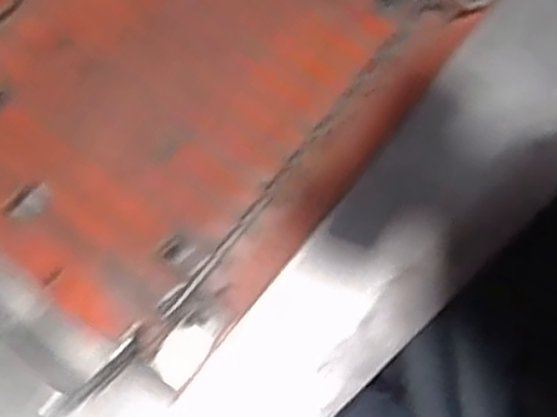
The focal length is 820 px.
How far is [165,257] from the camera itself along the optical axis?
43.5 centimetres

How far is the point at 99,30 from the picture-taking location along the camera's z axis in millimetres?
467

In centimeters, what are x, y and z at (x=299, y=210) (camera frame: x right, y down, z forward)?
(1.1, 0.1, 43.6)

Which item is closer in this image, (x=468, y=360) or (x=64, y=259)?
(x=64, y=259)

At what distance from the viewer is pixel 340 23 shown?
0.458 m

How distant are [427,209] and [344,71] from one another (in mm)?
89

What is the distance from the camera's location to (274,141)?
0.446m

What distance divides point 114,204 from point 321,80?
0.129 metres

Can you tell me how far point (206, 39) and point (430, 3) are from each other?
127 mm

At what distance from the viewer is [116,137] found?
1.484 ft

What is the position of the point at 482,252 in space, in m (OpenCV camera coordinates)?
(0.113, 0.025, 0.449)

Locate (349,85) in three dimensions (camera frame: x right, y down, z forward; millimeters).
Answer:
(39, -68, 448)

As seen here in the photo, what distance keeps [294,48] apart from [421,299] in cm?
15.6

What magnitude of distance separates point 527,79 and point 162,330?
0.786 feet

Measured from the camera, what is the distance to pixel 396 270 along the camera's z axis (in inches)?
17.45

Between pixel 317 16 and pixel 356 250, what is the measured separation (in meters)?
0.135

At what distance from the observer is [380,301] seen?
1.440 feet

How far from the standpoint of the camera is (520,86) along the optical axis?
44.8 cm

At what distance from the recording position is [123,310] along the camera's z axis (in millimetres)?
430
